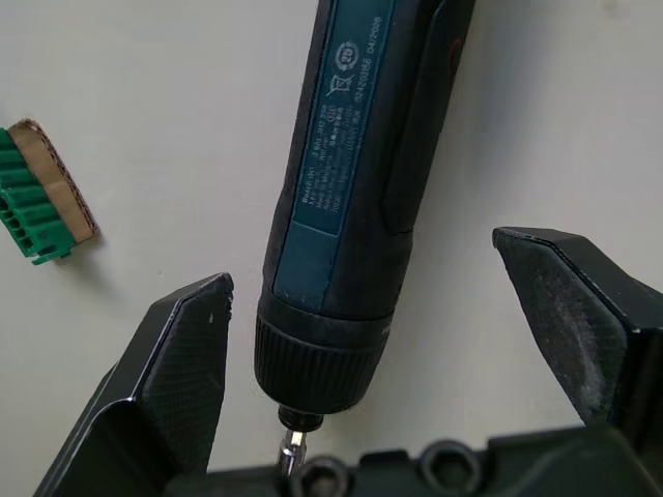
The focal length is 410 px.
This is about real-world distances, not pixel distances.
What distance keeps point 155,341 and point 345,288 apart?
0.049m

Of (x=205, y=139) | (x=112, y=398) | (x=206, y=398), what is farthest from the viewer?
(x=205, y=139)

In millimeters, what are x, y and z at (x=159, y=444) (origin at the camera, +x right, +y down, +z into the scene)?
(-28, 32, 64)

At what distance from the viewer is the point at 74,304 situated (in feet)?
0.557

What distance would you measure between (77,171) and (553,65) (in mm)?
165

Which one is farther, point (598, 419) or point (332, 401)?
point (332, 401)

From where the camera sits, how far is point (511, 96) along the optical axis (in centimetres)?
11.4

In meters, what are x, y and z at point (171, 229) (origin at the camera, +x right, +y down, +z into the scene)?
(-0.061, -0.006, 0.153)

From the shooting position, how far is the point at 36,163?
152mm

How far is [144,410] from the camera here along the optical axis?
2.40 inches

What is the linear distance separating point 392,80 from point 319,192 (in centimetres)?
3.1

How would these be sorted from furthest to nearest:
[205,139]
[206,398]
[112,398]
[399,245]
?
[205,139], [399,245], [206,398], [112,398]

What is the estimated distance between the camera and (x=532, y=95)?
0.114 metres

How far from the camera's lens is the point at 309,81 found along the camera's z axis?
9.7 cm

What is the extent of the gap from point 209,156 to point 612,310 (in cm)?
12.4

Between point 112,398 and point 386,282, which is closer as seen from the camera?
point 112,398

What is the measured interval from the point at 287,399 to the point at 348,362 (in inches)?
0.78

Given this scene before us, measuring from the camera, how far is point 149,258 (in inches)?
6.24

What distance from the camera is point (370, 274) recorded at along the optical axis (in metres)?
0.107

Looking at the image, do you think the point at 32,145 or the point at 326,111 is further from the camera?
the point at 32,145

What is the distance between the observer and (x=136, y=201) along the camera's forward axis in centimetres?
15.2

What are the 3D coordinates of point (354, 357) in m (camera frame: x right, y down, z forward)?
(0.006, 0.031, 0.111)
